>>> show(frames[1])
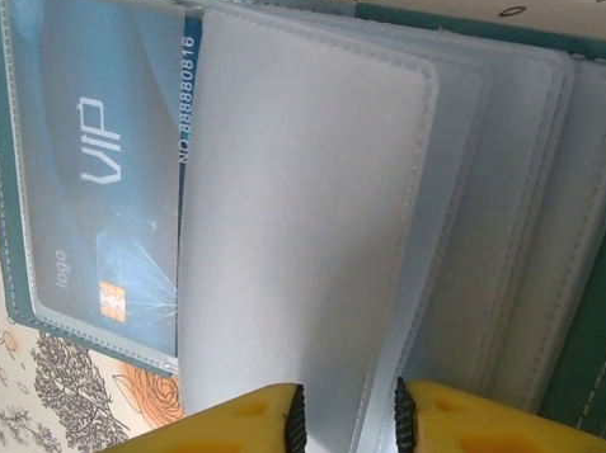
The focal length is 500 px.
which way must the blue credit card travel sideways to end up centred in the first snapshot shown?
right
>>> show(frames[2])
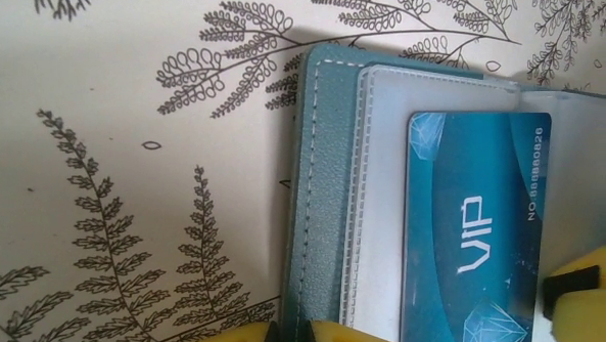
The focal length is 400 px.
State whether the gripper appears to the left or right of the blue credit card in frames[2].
left
